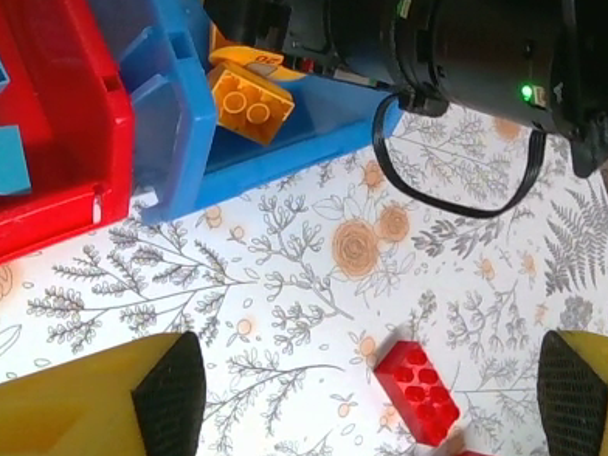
**Question:** Give the horizontal direction the red brick at [418, 386] has to move in to be centred in the image.
**Answer:** Left.

**Question:** Would moving the gripper ahead by 9 centimeters carry its fingertips past the red brick at [418, 386]? Reply YES or NO.
**Answer:** NO.

